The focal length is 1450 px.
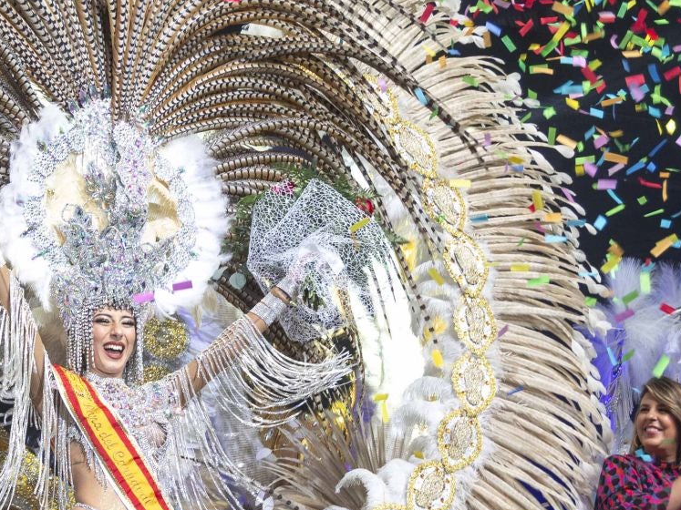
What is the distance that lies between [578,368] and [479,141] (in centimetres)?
83

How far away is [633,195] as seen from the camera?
6.76 meters

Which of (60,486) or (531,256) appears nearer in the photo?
(60,486)

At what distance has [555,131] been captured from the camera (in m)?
6.34

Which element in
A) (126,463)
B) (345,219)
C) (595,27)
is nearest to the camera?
(126,463)

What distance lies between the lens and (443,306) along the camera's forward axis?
4.73 meters

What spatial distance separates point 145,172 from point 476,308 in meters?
1.21

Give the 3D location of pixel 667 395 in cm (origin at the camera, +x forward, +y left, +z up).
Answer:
(457, -100, -44)

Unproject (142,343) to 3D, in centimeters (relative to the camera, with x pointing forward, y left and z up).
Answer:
(435, 60, -27)

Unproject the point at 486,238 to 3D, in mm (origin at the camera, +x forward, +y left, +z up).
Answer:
(4914, -478, 52)

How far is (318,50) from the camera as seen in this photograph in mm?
4777

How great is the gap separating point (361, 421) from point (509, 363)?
0.52 m

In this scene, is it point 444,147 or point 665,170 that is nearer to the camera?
point 444,147

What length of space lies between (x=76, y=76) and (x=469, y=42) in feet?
4.96

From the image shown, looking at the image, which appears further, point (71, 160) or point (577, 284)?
point (577, 284)

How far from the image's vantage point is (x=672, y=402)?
457cm

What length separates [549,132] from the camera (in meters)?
6.42

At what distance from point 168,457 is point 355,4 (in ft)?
5.95

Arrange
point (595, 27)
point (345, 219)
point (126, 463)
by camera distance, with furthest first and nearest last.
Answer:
point (595, 27) > point (345, 219) > point (126, 463)

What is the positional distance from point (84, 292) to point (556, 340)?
1.69 m

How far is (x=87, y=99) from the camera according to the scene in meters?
4.23

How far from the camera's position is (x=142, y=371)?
14.1 ft

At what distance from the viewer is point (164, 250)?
417 cm
